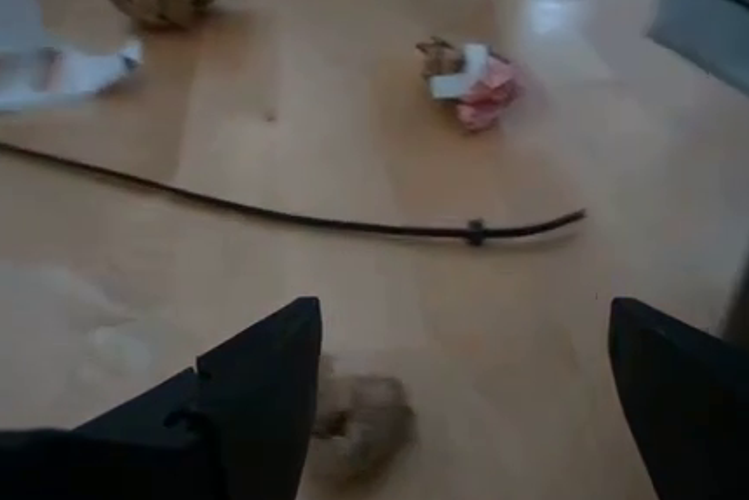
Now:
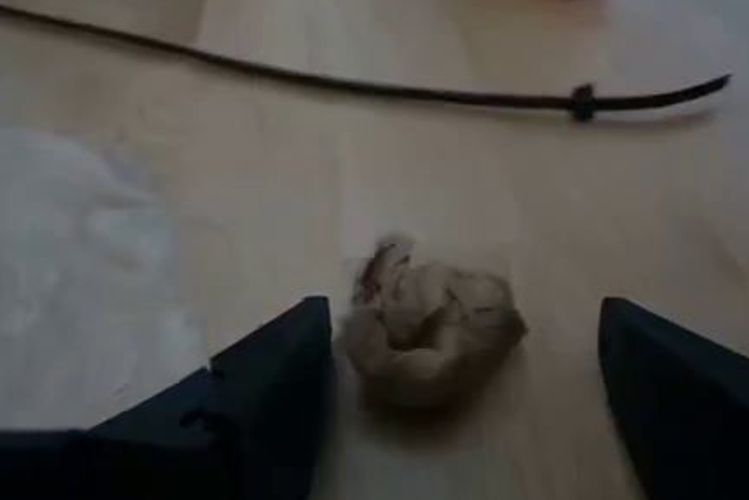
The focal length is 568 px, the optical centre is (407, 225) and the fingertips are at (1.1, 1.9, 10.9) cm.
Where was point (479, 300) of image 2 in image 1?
[376, 401]
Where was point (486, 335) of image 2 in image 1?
[383, 426]
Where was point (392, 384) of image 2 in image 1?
[316, 461]
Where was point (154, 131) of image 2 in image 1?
[138, 260]
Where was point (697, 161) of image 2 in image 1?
[559, 277]
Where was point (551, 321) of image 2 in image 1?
[439, 412]
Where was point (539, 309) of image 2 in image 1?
[430, 403]
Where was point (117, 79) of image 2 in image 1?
[108, 212]
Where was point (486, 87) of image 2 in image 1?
[404, 219]
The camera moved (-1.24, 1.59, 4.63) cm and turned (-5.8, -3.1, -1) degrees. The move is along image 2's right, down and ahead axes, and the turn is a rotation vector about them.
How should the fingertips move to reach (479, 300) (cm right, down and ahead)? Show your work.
Same point in image 1: (376, 401)
Lens distortion: small
Without the rotation = (376, 401) rotated by (5.8, 3.1, 1) degrees = (405, 339)
Parallax in x = 405 - 479 = -74 px
Pixels from centre = 405 - 407 = -2 px
Depth = (focal length × move right - pixels from centre × move ahead) / parallax = (568 × (-1.24) - (-2) × 4.63) / (-74) = (-704.32 - (-9.26)) / (-74) = -695.06 / (-74) = 9.4 cm
Right of the camera = (x - centre x) × depth / focal length = (479 - 407) × 9.4 / 568 = 1.2 cm
Down from the camera = (y - centre y) × depth / focal length = (300 - 225) × 9.4 / 568 = 1.2 cm
Offset = (right, down, depth) - fingertips = (1.2, 1.2, 9.4) - (1.1, 1.9, 10.9) = (0.1, -0.7, -1.5) cm
Between the fingers? maybe
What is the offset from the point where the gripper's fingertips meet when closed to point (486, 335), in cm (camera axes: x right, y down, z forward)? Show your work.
Same point in image 1: (383, 426)
Lens distortion: small
Without the rotation = (383, 426) rotated by (5.8, 3.1, 1) degrees = (411, 363)
Parallax in x = 411 - 486 = -75 px
Pixels from centre = 411 - 407 = 4 px
Depth = (focal length × move right - pixels from centre × move ahead) / parallax = (568 × (-1.24) - 4 × 4.63) / (-75) = (-704.32 - 18.52) / (-75) = -722.84 / (-75) = 9.6 cm
Right of the camera = (x - centre x) × depth / focal length = (486 - 407) × 9.6 / 568 = 1.3 cm
Down from the camera = (y - centre y) × depth / focal length = (335 - 225) × 9.6 / 568 = 1.9 cm
Offset = (right, down, depth) - fingertips = (1.3, 1.9, 9.6) - (1.1, 1.9, 10.9) = (0.2, 0.0, -1.3) cm
Between the fingers? yes
